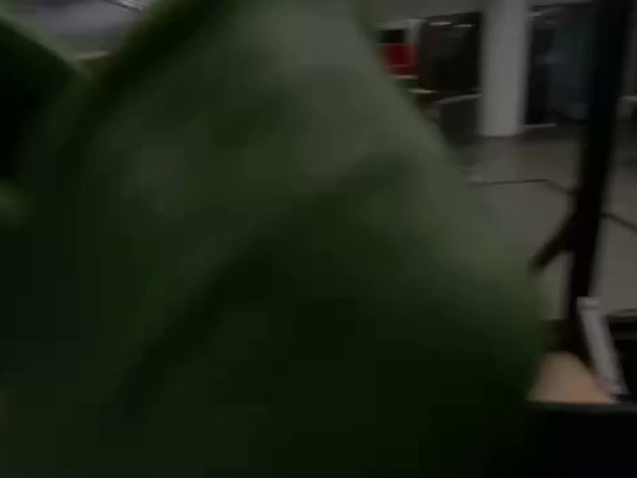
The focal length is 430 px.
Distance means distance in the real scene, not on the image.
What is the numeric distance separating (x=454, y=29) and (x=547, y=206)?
233.2cm

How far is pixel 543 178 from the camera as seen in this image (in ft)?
14.180

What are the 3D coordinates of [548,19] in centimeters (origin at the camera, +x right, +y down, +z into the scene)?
(259.1, -247.2, 483.5)

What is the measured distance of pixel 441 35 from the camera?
188.60 inches

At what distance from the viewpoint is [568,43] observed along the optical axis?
194.30 inches

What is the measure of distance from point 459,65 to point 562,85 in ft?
4.281

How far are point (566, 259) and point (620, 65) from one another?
0.970ft

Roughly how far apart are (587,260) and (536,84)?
5.228 meters

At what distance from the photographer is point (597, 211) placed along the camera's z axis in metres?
0.662

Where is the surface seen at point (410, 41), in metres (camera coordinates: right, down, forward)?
(0.891, -1.907, 4.165)

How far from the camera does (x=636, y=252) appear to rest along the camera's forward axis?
2.958 metres

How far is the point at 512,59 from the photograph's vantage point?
4955 mm

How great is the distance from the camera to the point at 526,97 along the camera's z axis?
5135 millimetres

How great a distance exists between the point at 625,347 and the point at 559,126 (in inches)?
212.80

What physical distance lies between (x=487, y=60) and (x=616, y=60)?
16.174 ft

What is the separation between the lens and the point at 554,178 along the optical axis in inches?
169.23

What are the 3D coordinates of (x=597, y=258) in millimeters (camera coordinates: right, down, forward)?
(448, 31, 687)

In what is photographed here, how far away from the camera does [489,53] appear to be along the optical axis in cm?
489.9
